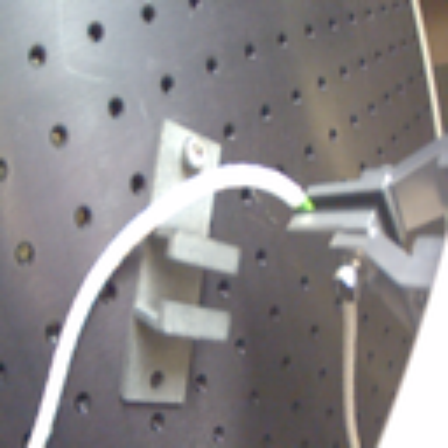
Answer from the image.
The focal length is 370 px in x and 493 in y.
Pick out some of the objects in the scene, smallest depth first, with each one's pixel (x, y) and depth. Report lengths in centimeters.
1. gray metal bracket: [166, 313], 12.3 cm
2. metal screw: [194, 155], 15.0 cm

